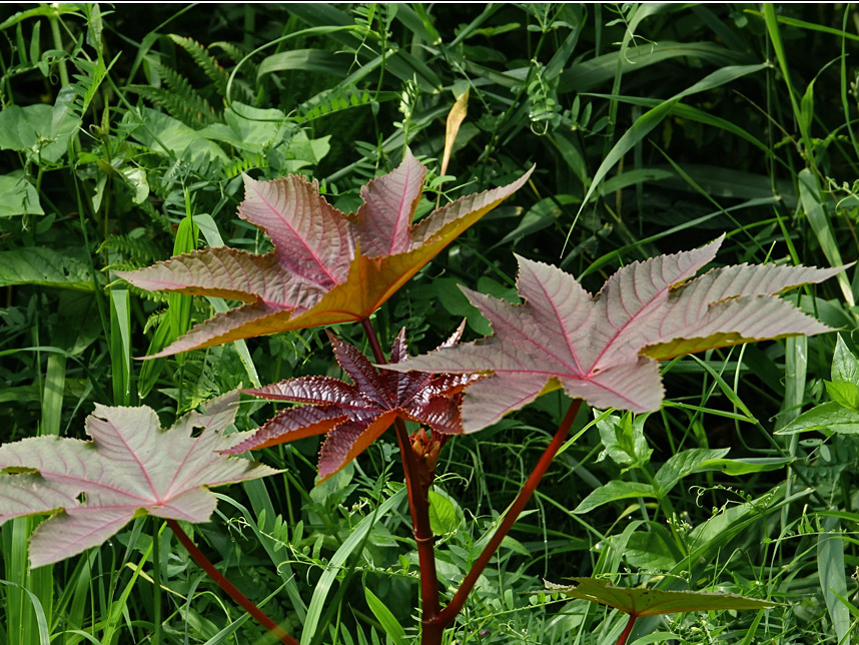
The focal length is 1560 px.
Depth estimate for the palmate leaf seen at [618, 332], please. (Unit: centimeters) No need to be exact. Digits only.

104

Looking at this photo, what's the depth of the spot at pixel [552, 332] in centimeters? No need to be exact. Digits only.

103

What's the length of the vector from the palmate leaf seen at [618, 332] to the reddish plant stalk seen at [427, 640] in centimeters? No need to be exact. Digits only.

25

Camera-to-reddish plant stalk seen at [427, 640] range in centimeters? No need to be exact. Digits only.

107

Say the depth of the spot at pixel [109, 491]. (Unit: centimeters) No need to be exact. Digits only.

102

